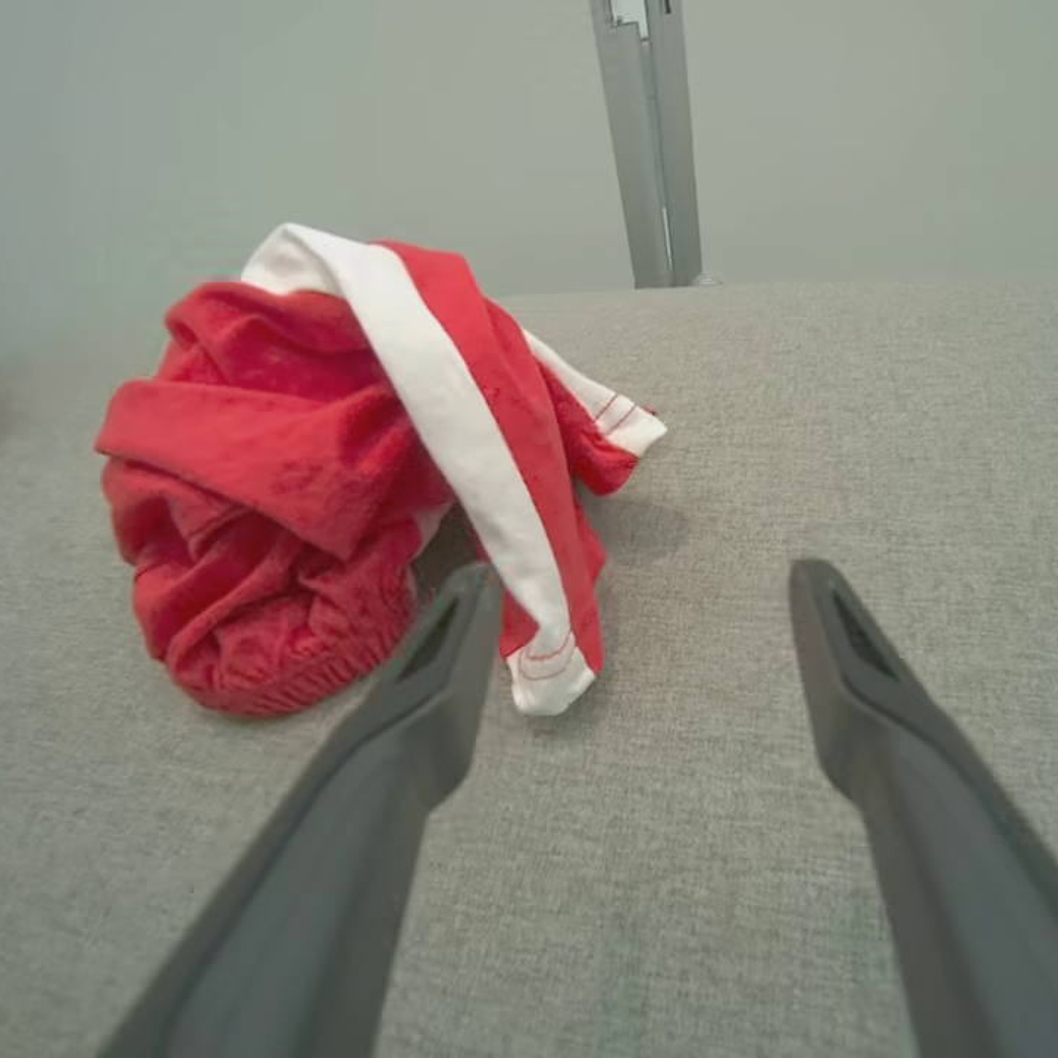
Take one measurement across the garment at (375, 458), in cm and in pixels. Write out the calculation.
Actual size ≈ 12.6 cm
Edge pixels: (309, 705), (431, 250)
Size in pixels = sqrt((431 - 309)^2 + (705 - 250)^2) = 471 px
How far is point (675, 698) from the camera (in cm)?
18.7
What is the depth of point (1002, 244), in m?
0.647
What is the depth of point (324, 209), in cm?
76.6
